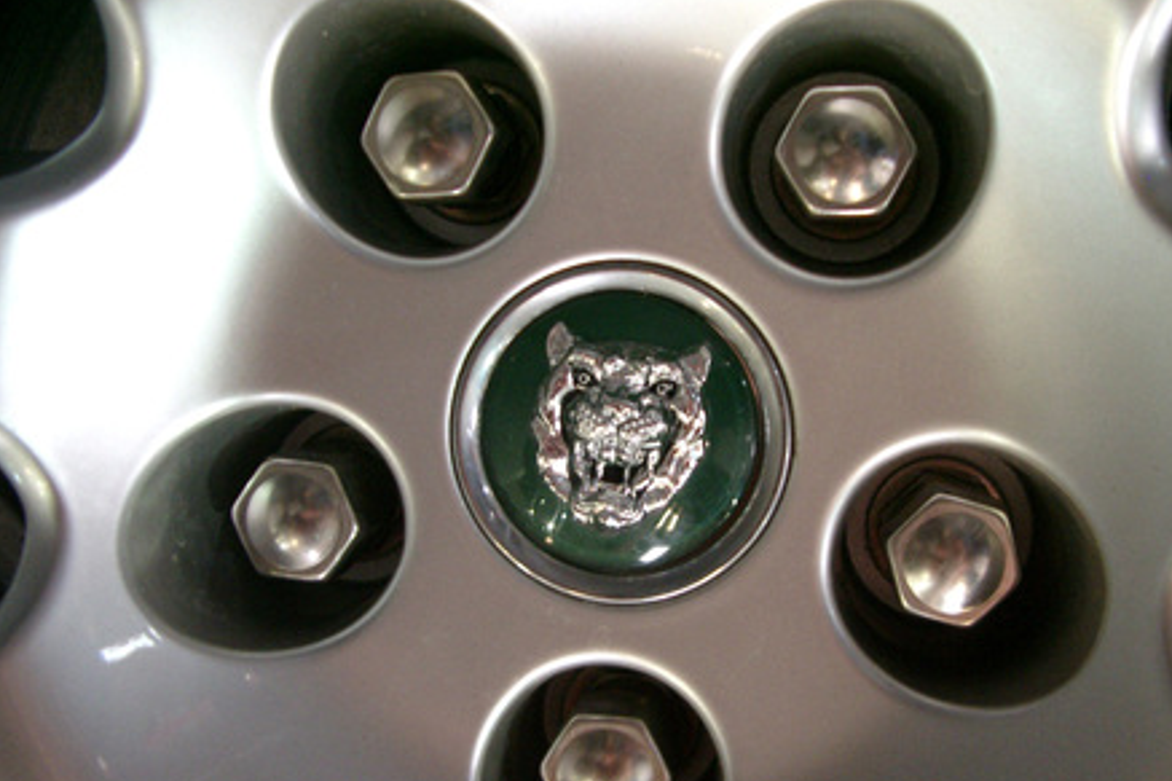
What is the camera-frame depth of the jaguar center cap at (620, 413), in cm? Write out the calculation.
Opposite edges: (448, 432), (792, 432)
Real size across the line of sight ~ 5.6 cm
Size in the image = 792 - 448 = 344 px
Focal length ~ 1570 px
Depth = focal length * real size / size in the image = 1570 * 5.6 / 344 = 25.6 cm
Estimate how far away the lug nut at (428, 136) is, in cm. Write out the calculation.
Opposite edges: (361, 136), (496, 136)
Real size across the line of sight ~ 2.3 cm
Size in the image = 496 - 361 = 135 px
Depth = focal length * real size / size in the image = 1570 * 2.3 / 135 = 26.7 cm
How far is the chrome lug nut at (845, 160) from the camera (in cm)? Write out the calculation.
Opposite edges: (774, 152), (916, 152)
Real size across the line of sight ~ 2.3 cm
Size in the image = 916 - 774 = 142 px
Depth = focal length * real size / size in the image = 1570 * 2.3 / 142 = 25.4 cm
